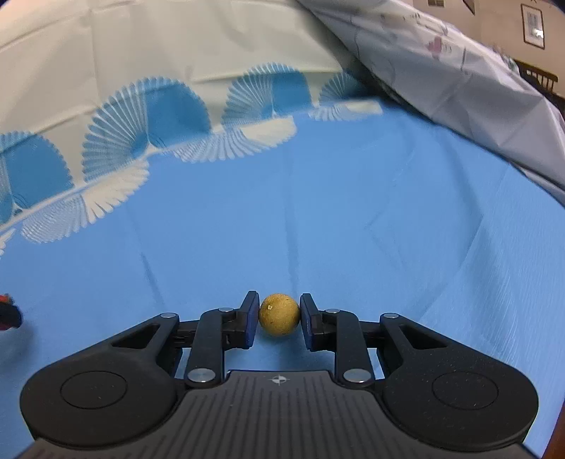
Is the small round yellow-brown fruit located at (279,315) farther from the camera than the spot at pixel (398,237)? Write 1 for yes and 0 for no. 0
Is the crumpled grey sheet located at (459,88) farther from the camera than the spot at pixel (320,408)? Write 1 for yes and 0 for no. 1
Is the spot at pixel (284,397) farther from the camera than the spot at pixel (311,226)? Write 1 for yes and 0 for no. 0
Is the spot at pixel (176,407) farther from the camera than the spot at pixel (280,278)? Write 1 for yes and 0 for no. 0
